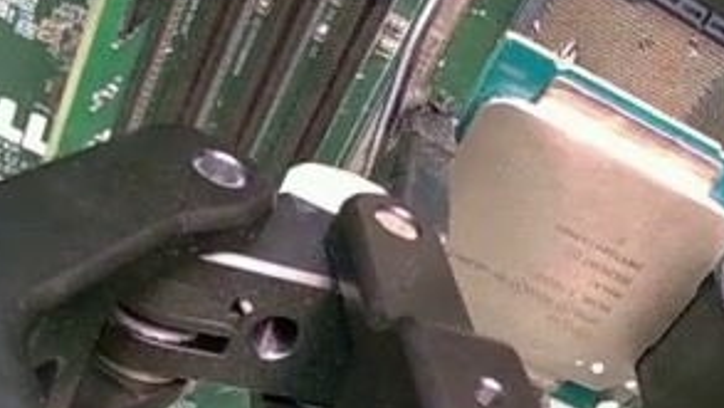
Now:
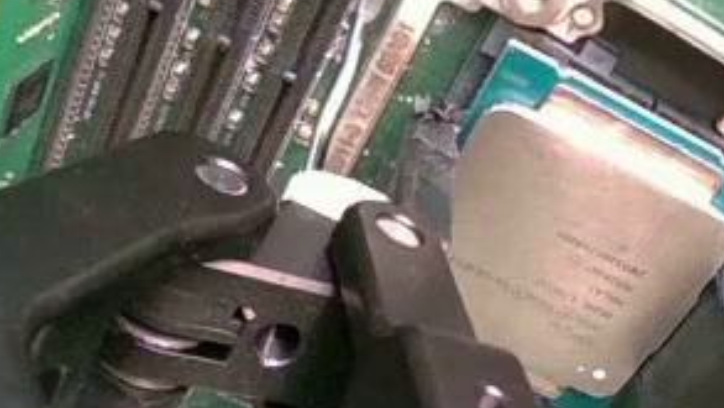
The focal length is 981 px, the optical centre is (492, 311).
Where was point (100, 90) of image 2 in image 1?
[198, 5]
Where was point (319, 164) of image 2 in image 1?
[399, 74]
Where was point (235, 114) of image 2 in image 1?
[322, 28]
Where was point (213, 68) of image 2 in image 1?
out of view
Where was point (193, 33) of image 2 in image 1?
out of view
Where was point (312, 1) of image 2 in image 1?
out of view
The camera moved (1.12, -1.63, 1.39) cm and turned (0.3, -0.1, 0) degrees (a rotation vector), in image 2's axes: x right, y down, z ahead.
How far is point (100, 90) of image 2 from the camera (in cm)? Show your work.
Match in image 1: (198, 5)
Lens distortion: small
Corrected for the turn = (198, 5) rotated by (-0.3, 0.1, 0) degrees = (200, 11)
Parallax in x = 200 − 100 = 100 px
Pixels from centre = 200 − 492 = -292 px
Depth = (focal length × move right − pixels from centre × move ahead) ÷ parallax = (981 × 1.12 − (-292) × 1.39) ÷ 100 = (1098.72 − (-405.88)) ÷ 100 = 1504.6 ÷ 100 = 15.0 cm
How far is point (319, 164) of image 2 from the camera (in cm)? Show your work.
Match in image 1: (399, 74)
Lens distortion: small
Corrected for the turn = (399, 74) rotated by (-0.3, 0.1, 0) degrees = (401, 79)
Parallax in y = 79 − 164 = -85 px
Pixels from centre = 79 − 311 = -232 px
Depth = (focal length × move down − pixels from centre × move ahead) ÷ parallax = (981 × (-1.63) − (-232) × 1.39) ÷ (-85) = (-1599.03 − (-322.48)) ÷ (-85) = -1276.55 ÷ (-85) = 15.0 cm
